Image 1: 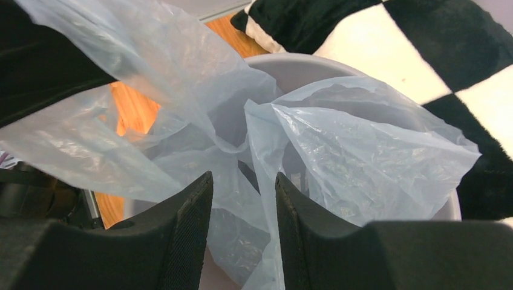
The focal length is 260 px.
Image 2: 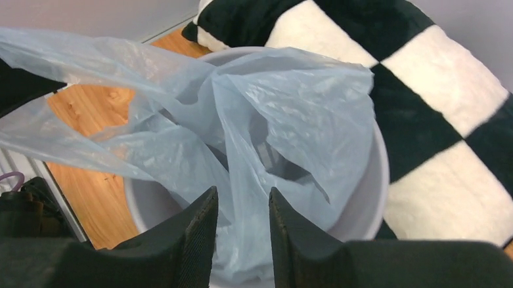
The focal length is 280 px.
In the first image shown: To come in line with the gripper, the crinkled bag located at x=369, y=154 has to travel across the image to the left.
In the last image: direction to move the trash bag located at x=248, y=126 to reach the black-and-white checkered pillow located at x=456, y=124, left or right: right
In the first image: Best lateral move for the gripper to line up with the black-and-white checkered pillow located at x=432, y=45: right.
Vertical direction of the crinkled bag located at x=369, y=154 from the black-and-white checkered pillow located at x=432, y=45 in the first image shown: down
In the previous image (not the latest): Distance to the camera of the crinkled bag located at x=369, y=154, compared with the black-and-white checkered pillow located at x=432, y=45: closer.
